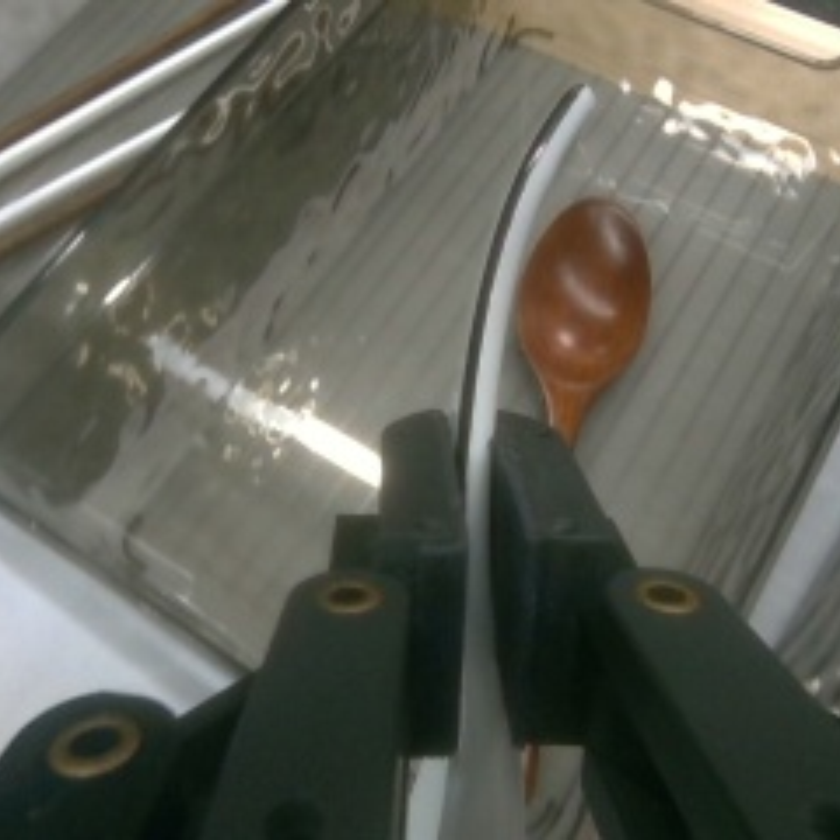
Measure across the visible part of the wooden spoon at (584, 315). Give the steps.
Physical span: about 6.9 cm
Opposite edges: (584, 201), (584, 421)
Apparent span = 421 - 201 = 220 px
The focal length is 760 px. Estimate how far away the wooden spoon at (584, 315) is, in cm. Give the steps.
Depth = focal length * physical span / apparent span = 760 * 6.9 / 220 = 23.8 cm
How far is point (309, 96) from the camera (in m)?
0.23
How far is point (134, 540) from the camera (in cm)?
23.5
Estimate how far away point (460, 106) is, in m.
0.29
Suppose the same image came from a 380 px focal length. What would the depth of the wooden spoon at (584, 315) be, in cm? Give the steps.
Depth = focal length * physical span / apparent span = 380 * 6.9 / 220 = 11.9 cm
